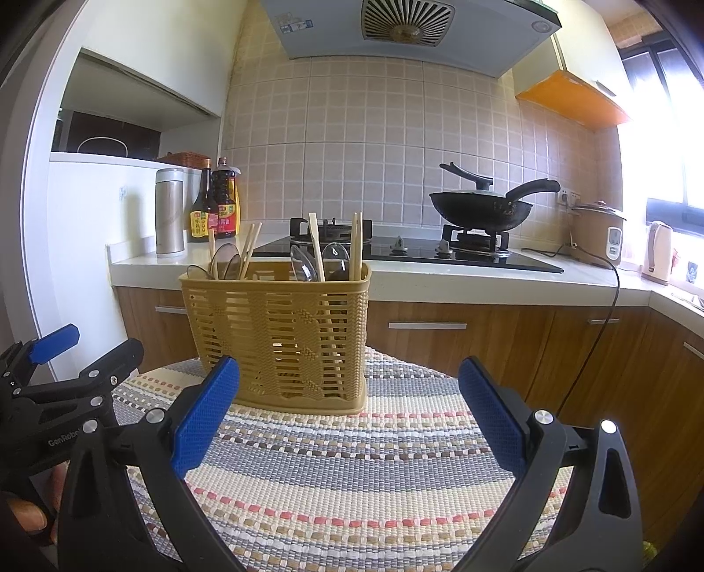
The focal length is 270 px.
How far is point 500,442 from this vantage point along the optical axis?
2.55 inches

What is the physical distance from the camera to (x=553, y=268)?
0.51 m

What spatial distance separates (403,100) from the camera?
2.758 feet

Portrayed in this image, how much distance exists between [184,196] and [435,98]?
38.57 inches

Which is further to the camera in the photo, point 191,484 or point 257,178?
point 257,178

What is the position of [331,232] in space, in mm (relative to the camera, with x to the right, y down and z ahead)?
(-49, -138, 675)

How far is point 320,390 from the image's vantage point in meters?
0.25

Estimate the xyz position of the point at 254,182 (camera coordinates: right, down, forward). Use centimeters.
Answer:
(-37.0, -40.1, 94.3)

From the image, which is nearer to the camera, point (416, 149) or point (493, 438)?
point (493, 438)

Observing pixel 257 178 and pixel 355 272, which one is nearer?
pixel 355 272

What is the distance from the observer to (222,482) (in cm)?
16.3

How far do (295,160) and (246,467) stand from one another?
0.97 meters

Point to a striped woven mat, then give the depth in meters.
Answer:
[353,476], 0.184 meters

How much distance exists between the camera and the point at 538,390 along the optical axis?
510mm

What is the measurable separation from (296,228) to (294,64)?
0.74 m

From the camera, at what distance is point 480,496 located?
151 mm

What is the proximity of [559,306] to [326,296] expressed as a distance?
19.94 inches

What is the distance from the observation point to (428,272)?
1.376 feet
